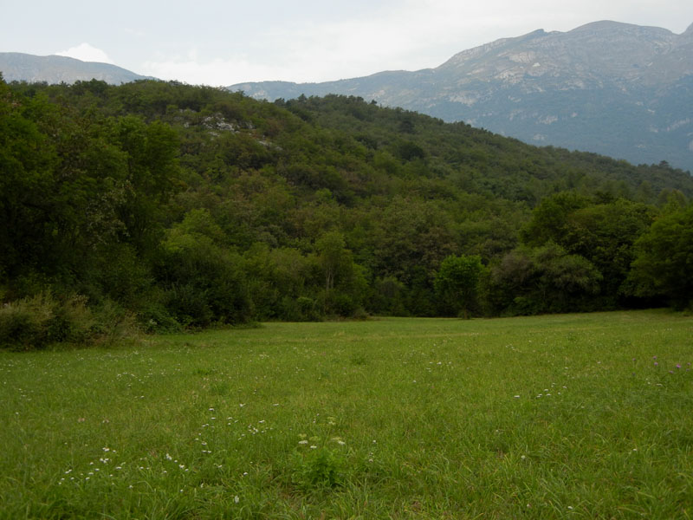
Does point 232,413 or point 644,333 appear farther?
point 644,333

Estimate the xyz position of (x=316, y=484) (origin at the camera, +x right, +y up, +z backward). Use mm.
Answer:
(-270, -2025, -4262)

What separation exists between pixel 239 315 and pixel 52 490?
32257 millimetres

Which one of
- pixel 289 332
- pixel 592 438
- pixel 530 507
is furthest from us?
pixel 289 332

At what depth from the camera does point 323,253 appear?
6406cm

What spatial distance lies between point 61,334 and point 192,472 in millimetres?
19185

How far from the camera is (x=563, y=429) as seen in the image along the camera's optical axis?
5.34m

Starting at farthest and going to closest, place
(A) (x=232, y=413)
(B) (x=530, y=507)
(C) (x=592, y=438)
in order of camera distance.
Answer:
(A) (x=232, y=413) → (C) (x=592, y=438) → (B) (x=530, y=507)

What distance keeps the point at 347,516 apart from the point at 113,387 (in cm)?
767

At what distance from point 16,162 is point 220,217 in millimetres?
57221

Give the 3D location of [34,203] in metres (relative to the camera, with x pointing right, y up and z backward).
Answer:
(-15.97, 2.90, -24.11)

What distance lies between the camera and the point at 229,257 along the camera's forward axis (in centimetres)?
3716

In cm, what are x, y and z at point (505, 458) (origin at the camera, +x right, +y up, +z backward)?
(155, -194, -460)

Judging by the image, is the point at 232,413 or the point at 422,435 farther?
the point at 232,413

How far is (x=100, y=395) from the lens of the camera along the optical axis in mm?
8805

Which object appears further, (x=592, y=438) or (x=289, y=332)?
(x=289, y=332)

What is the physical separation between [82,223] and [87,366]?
50.7ft

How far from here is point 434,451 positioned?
4887 millimetres

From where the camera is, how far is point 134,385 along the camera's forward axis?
9.96m

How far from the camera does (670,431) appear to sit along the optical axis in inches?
197

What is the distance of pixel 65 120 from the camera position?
27359 mm

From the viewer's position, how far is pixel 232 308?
35.2m

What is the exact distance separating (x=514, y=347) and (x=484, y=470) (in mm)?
10353
